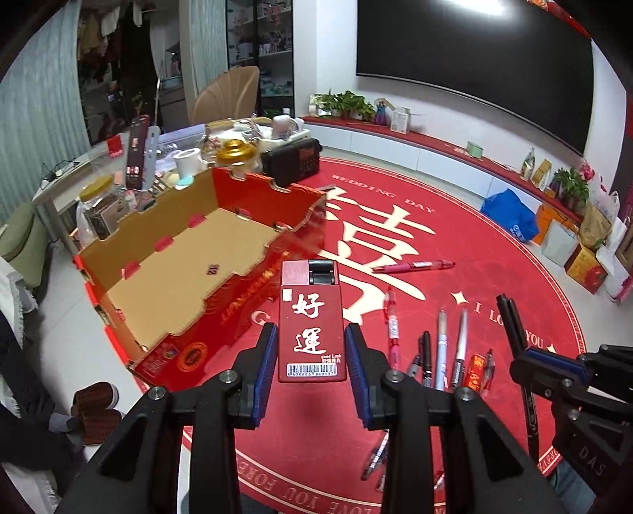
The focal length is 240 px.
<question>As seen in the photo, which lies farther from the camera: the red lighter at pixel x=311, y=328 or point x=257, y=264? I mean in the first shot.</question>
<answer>Point x=257, y=264.</answer>
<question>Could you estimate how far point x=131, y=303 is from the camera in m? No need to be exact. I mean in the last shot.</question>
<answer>0.28 meters.</answer>
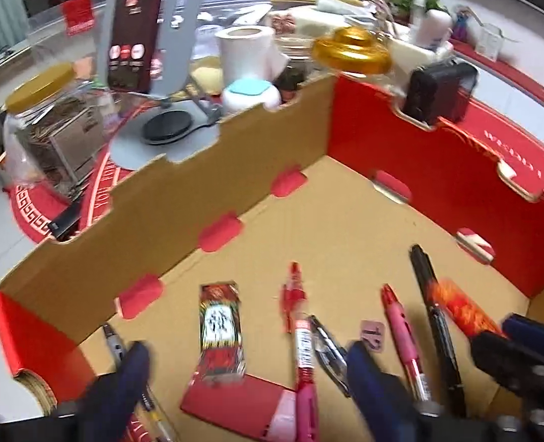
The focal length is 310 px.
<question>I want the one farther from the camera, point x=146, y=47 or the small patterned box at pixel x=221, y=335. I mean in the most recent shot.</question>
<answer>Point x=146, y=47.</answer>
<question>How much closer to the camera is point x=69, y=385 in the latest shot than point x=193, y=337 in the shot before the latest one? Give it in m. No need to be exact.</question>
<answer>0.07 meters.</answer>
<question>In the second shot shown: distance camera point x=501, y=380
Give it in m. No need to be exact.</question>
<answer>0.09 meters.</answer>
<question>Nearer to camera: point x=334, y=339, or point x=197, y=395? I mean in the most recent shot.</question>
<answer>Point x=197, y=395.</answer>
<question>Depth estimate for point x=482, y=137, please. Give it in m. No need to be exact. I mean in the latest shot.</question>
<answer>0.36 meters.</answer>
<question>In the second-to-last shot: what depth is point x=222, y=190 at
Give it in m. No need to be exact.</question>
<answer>0.41 meters.</answer>
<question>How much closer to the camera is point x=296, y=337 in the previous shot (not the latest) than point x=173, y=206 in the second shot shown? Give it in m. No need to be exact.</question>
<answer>0.07 meters.</answer>
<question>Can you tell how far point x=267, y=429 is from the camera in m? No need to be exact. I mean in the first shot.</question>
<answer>0.19 meters.</answer>
